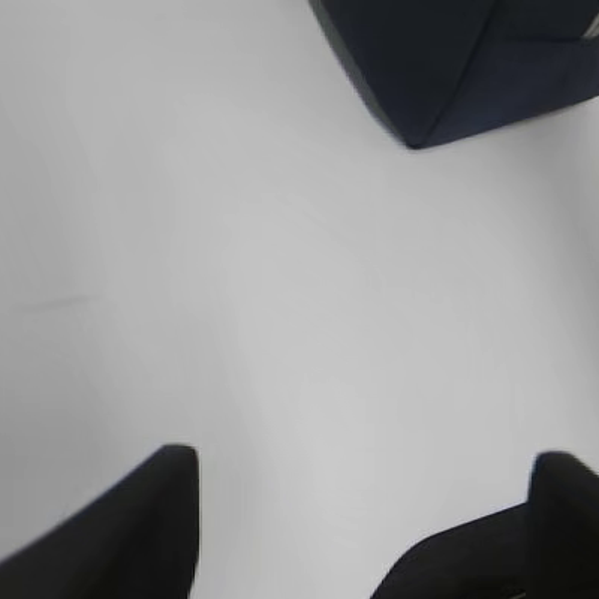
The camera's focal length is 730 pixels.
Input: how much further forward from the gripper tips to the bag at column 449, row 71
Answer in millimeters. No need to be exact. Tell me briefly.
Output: Something like 313 millimetres.
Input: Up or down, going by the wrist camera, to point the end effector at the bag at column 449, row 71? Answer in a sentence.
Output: Move up in the image.
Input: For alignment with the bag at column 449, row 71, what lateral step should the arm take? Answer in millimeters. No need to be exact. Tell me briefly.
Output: 44 millimetres right.
